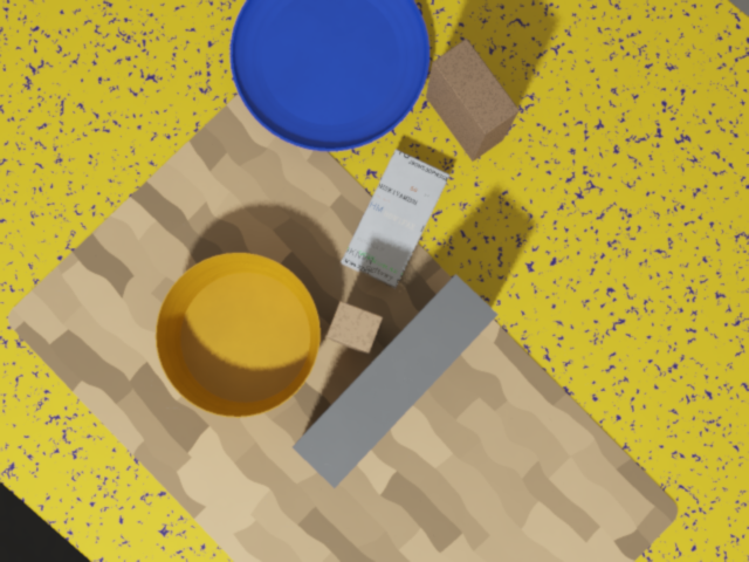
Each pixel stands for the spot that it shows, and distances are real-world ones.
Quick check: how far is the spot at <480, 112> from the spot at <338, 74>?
~0.192 metres
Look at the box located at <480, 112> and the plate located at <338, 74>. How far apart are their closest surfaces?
~0.005 metres
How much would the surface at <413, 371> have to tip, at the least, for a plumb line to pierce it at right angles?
~0°
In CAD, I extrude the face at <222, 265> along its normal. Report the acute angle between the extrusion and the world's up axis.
~79°
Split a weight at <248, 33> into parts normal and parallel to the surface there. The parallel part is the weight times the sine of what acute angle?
~21°
